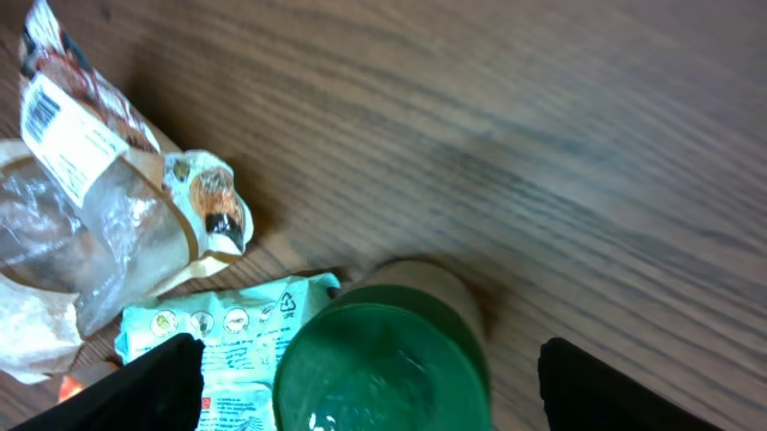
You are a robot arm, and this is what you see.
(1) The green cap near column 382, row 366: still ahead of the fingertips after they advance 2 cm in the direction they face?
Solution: No.
